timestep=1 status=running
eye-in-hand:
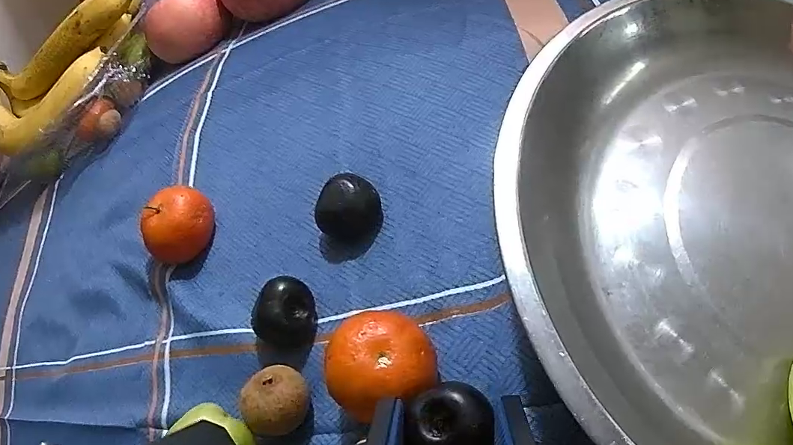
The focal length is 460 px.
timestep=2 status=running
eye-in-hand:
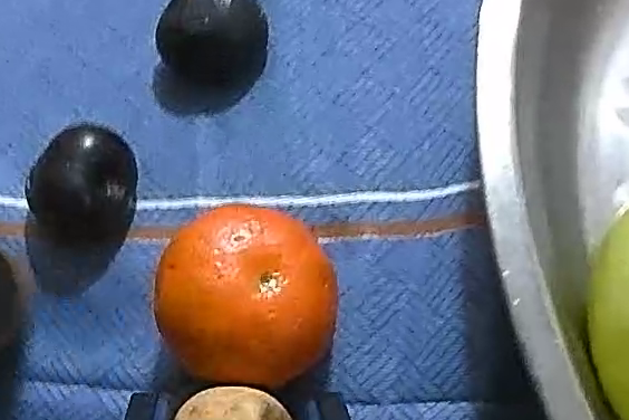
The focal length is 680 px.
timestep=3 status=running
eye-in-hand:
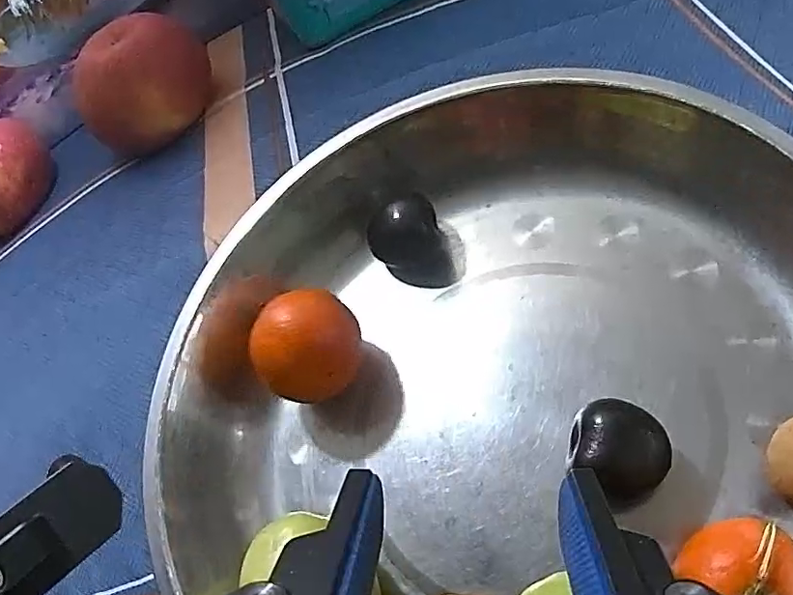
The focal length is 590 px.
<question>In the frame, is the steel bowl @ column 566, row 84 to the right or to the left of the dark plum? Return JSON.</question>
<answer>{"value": "right"}</answer>
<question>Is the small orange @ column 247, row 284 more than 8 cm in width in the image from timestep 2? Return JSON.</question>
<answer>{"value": false}</answer>
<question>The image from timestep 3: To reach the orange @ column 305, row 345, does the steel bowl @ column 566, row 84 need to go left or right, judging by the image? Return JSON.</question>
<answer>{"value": "left"}</answer>
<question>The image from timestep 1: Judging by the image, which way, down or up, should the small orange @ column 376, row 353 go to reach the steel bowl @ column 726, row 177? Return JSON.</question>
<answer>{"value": "up"}</answer>
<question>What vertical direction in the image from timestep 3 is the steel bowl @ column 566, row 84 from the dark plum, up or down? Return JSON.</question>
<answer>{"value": "up"}</answer>
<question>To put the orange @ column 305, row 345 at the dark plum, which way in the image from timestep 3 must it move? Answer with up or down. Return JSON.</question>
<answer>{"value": "up"}</answer>
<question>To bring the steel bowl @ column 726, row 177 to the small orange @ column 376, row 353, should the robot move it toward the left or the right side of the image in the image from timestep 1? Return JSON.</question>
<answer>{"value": "left"}</answer>
